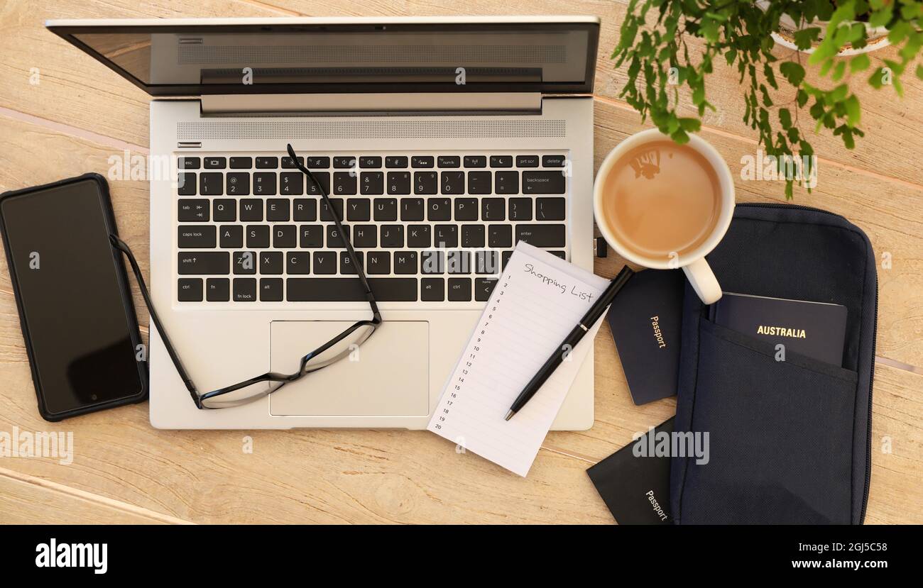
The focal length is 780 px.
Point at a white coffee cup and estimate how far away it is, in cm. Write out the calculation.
Pixel: (696, 254)
Edges: (630, 136), (720, 297)
Span in the image = √((720 - 630)² + (297 - 136)²) = 184 px
Actual span ≈ 12.1 cm
Depth = focal length × actual span / span in the image = 780 × 12.1 / 184 = 51.3 cm
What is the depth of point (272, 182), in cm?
55.9
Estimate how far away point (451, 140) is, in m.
0.56
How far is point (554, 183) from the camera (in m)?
0.55
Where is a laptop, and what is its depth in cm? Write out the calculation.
Pixel: (382, 168)
Edges: (153, 264), (589, 116)
Span in the image = √((589 - 153)² + (264 - 116)²) = 460 px
Actual span ≈ 32.8 cm
Depth = focal length × actual span / span in the image = 780 × 32.8 / 460 = 55.6 cm
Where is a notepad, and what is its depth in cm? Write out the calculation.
Pixel: (517, 357)
Edges: (477, 453), (560, 260)
Span in the image = √((560 - 477)² + (453 - 260)²) = 210 px
Actual span ≈ 15.1 cm
Depth = focal length × actual span / span in the image = 780 × 15.1 / 210 = 56.1 cm
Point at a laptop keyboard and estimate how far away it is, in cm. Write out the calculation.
Pixel: (378, 218)
Edges: (176, 235), (566, 208)
Span in the image = √((566 - 176)² + (235 - 208)²) = 391 px
Actual span ≈ 28.0 cm
Depth = focal length × actual span / span in the image = 780 × 28.0 / 391 = 55.9 cm
